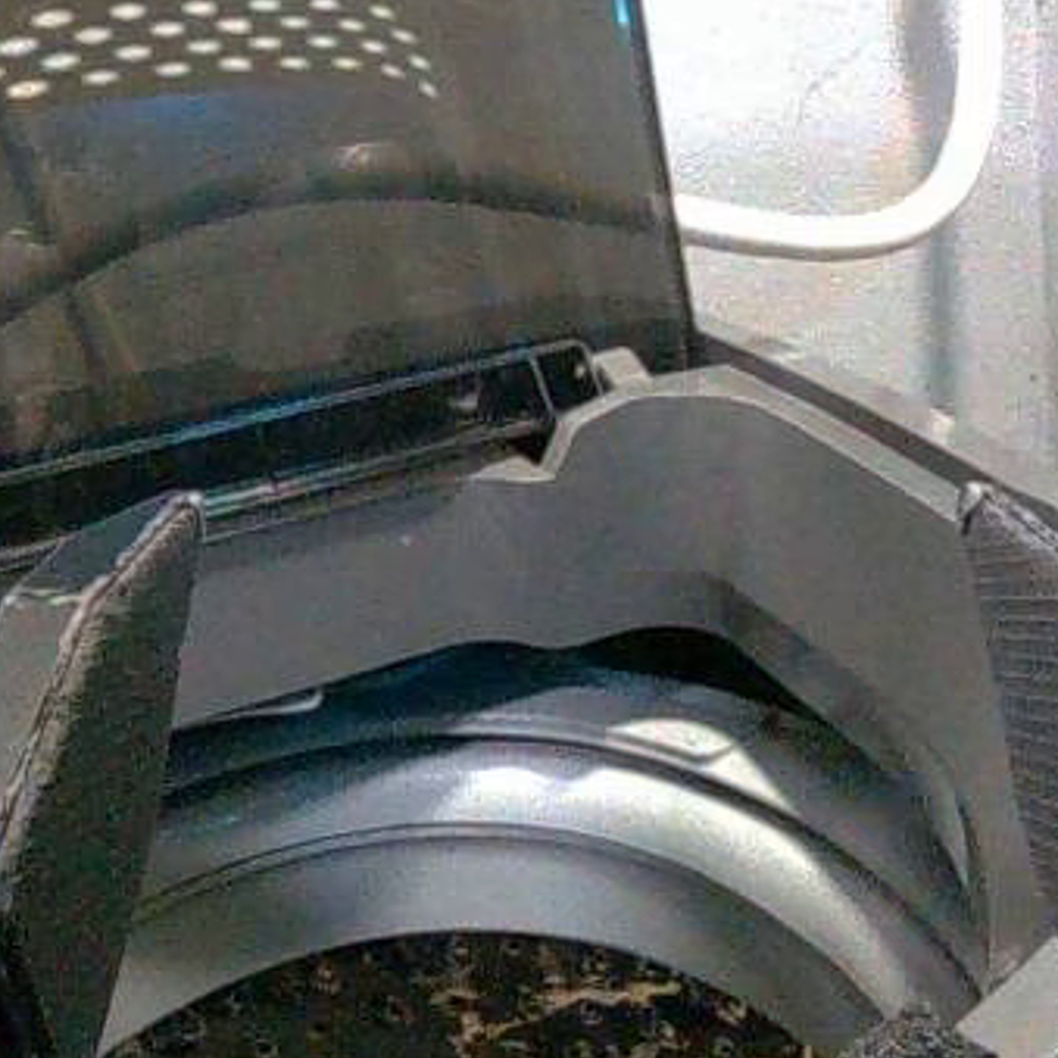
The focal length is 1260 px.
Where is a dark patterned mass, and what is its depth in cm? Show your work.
Location: (338, 1040)
Opposite edges: (154, 1026), (778, 1026)
Span in pixels = 778 - 154 = 624 px
Actual span ≈ 24.7 cm
Depth = focal length · actual span / span in pixels = 1260 · 24.7 / 624 = 49.9 cm
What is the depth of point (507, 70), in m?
0.439
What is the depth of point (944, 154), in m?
0.540
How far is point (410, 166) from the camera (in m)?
0.440
